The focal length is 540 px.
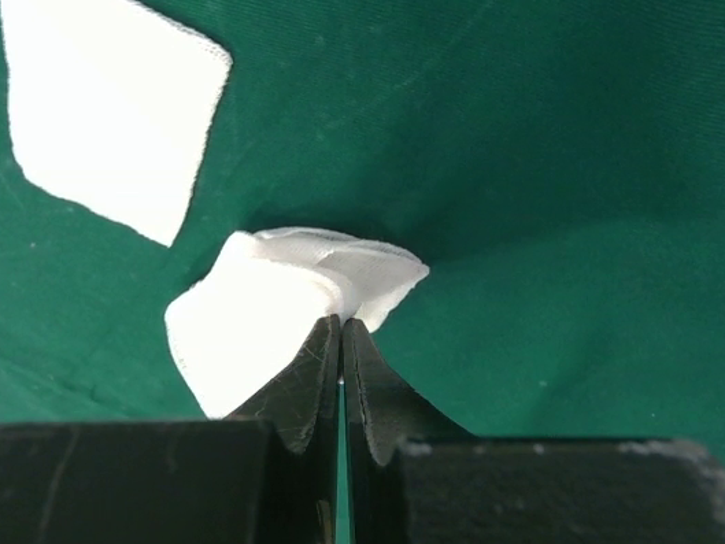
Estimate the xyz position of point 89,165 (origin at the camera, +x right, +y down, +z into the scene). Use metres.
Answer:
(-0.075, -0.029, 0.145)

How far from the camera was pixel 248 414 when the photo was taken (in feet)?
0.272

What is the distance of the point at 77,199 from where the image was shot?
0.513ft

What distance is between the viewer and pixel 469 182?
128 millimetres

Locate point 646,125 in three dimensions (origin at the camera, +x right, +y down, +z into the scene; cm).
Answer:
(5.7, -3.0, 11.0)

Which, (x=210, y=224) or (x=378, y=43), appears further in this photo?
(x=210, y=224)

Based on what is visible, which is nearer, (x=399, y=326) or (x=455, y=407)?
(x=399, y=326)

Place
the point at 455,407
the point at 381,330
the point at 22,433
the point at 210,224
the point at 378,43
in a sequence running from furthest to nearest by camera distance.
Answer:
the point at 455,407, the point at 381,330, the point at 210,224, the point at 378,43, the point at 22,433

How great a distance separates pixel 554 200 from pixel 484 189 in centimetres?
1.6

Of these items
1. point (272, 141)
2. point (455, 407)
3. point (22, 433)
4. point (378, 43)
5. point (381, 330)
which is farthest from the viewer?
point (455, 407)

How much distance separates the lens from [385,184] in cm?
13.3

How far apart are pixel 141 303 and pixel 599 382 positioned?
6.15 inches

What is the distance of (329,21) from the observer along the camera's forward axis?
106 mm

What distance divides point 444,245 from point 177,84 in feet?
0.252

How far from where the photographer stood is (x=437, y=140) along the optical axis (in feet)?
0.397

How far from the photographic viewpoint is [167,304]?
0.186 m

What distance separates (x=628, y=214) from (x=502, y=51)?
50mm

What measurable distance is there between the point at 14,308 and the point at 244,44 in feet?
0.519

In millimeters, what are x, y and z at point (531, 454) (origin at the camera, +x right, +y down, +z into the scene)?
(10, 11, 33)

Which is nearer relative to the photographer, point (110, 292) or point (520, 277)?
point (520, 277)

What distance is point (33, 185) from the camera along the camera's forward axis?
15.6 cm

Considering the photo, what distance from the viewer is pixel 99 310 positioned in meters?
0.197

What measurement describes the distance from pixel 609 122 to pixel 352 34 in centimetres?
5.5
